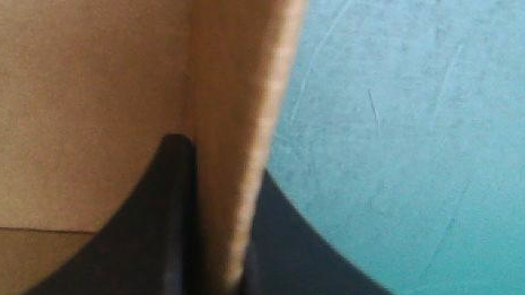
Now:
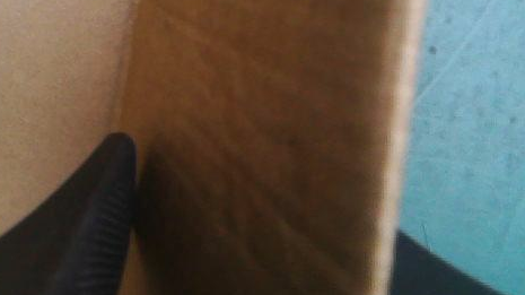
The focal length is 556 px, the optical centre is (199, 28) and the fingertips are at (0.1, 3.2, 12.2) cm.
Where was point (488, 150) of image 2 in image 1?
[419, 27]
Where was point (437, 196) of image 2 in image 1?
[379, 67]
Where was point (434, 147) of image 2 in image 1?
[374, 26]
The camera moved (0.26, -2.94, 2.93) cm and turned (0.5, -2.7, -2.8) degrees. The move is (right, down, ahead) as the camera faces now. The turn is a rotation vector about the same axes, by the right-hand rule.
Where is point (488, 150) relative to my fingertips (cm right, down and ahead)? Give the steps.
Match in image 1: (419, 27)
Lens distortion: small
Without the rotation = (419, 27) rotated by (-0.5, 2.7, 2.8) degrees = (450, 43)
Disparity in y = 43 - 150 = -107 px
Pixels from centre = 43 - 28 = 15 px
Depth = (focal length · move down - pixels from centre · move ahead) / disparity = (556 · (-2.94) - 15 · 2.93) / (-107) = (-1634.64 - 43.95) / (-107) = -1678.59 / (-107) = 15.7 cm
Right of the camera = (x - centre x) · depth / focal length = (488 - 199) · 15.7 / 556 = 8.2 cm
Down from the camera = (y - centre y) · depth / focal length = (150 - 28) · 15.7 / 556 = 3.4 cm
Offset = (right, down, depth) - fingertips = (8.2, 3.4, 15.7) - (0.1, 3.2, 12.2) = (8.1, 0.2, 3.5) cm
Between the fingers? no
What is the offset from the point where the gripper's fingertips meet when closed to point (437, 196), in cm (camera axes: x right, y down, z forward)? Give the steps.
Match in image 1: (379, 67)
Lens distortion: small
Without the rotation = (379, 67) rotated by (-0.5, 2.7, 2.8) degrees = (406, 82)
Disparity in y = 82 - 196 = -114 px
Pixels from centre = 82 - 28 = 54 px
Depth = (focal length · move down - pixels from centre · move ahead) / disparity = (556 · (-2.94) - 54 · 2.93) / (-114) = (-1634.64 - 158.22) / (-114) = -1792.86 / (-114) = 15.7 cm
Right of the camera = (x - centre x) · depth / focal length = (437 - 199) · 15.7 / 556 = 6.7 cm
Down from the camera = (y - centre y) · depth / focal length = (196 - 28) · 15.7 / 556 = 4.7 cm
Offset = (right, down, depth) - fingertips = (6.7, 4.7, 15.7) - (0.1, 3.2, 12.2) = (6.6, 1.5, 3.5) cm
Between the fingers? no
